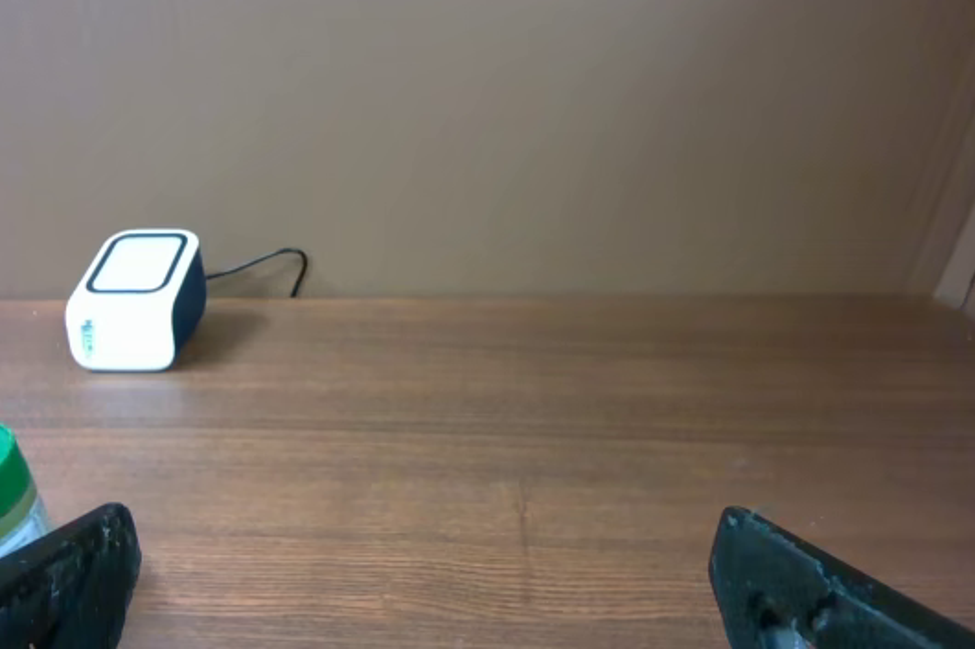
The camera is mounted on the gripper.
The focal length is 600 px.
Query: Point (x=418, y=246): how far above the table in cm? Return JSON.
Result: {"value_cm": 5.3}
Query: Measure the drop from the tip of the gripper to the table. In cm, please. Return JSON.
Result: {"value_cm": 18.9}
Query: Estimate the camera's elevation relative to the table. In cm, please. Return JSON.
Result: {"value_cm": 26.2}
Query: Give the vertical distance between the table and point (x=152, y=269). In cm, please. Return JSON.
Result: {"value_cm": 7.4}
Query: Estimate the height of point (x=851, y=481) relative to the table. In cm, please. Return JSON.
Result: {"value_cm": 0.0}
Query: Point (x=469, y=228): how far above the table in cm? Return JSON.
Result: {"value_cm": 7.4}
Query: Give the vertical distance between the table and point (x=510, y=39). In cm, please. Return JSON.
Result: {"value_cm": 25.2}
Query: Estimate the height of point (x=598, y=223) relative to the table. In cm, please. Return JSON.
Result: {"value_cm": 7.8}
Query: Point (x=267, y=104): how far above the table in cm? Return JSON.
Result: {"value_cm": 19.7}
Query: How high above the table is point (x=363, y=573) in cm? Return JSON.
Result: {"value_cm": 0.0}
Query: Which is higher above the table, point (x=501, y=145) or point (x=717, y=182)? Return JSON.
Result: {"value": "point (x=501, y=145)"}
